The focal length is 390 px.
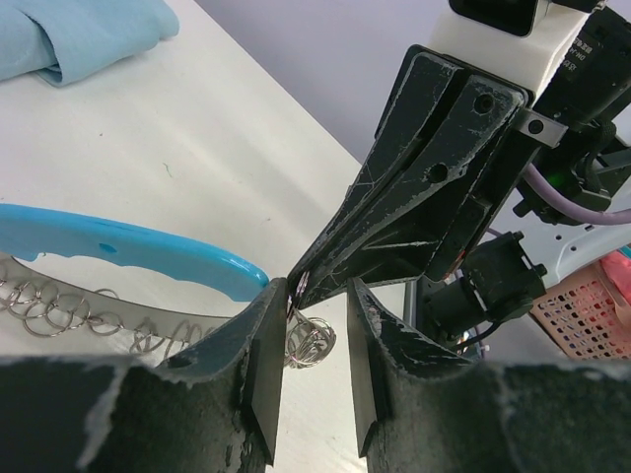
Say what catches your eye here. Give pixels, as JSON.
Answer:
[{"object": "small wire ring", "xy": [312, 340]}]

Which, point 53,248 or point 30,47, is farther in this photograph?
point 30,47

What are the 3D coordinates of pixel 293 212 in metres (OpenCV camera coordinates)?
(-0.033, -0.027, 0.445)

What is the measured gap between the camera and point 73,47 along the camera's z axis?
30.1 cm

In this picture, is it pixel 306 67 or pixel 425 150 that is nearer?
pixel 425 150

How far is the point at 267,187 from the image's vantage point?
0.44 metres

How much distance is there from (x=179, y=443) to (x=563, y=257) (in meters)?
0.46

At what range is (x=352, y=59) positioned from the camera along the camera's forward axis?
0.66 metres

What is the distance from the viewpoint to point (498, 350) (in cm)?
61.9

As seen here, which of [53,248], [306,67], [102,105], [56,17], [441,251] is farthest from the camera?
[306,67]

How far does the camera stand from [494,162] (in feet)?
0.57

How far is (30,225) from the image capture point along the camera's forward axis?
13.2cm

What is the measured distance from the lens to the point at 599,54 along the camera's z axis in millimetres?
192

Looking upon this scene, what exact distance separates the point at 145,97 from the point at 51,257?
21.6 centimetres

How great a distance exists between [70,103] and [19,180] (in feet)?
0.32

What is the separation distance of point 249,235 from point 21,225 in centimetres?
24.0

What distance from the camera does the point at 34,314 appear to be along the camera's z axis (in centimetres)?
20.7

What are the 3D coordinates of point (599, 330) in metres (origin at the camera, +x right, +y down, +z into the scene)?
(0.559, 0.191, 0.764)
